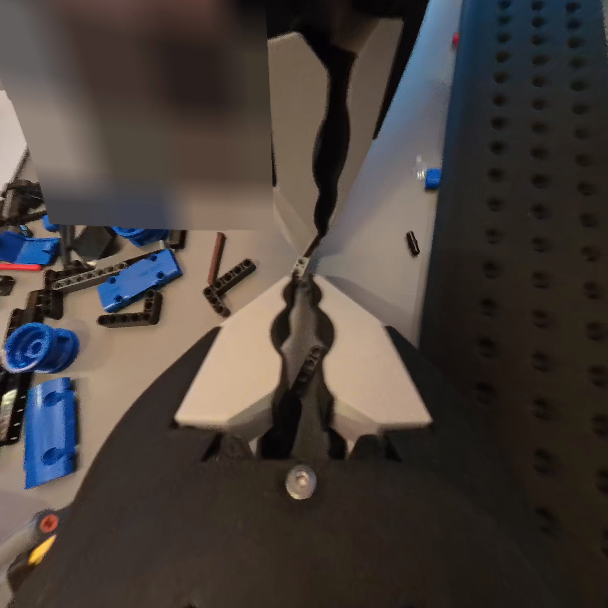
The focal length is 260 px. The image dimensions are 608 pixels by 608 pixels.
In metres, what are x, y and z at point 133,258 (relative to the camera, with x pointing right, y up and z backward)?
(-0.124, 0.033, -0.185)

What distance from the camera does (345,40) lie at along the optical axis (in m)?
0.087

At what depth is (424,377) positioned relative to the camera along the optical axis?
75 mm

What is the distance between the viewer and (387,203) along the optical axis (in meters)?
0.184

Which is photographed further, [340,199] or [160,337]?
[160,337]

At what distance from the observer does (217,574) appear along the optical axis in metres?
0.039

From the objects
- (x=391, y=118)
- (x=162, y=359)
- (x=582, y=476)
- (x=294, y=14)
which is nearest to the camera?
(x=294, y=14)

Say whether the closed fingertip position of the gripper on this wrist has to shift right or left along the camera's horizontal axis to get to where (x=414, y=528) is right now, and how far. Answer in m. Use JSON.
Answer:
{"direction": "right", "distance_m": 0.019}

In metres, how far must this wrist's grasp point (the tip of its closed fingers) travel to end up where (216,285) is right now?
0.062

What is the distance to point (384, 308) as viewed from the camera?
6.28 inches

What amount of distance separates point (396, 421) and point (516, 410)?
93mm

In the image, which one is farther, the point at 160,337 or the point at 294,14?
the point at 160,337

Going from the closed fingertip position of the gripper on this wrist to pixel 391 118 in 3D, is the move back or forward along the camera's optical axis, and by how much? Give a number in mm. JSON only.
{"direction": "forward", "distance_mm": 58}

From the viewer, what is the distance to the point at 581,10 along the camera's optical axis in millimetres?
194

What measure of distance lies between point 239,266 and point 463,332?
0.137 m

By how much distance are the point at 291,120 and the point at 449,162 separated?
0.463 feet

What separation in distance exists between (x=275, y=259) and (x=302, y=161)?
8.7cm

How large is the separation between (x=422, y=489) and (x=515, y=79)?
10.41 inches

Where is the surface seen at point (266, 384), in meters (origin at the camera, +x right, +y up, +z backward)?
(-0.011, -0.023, -0.073)

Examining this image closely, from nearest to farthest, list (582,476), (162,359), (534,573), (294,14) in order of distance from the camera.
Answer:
(534,573), (294,14), (582,476), (162,359)

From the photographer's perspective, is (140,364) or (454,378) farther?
(140,364)

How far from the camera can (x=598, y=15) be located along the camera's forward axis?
19.0cm

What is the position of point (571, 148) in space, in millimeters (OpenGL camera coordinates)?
(164, 95, -157)

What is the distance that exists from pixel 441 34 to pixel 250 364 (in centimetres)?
34.0

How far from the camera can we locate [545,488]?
0.348ft

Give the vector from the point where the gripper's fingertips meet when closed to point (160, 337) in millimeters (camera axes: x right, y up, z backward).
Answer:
(-96, -38, -19)

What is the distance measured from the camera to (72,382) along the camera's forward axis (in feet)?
0.545
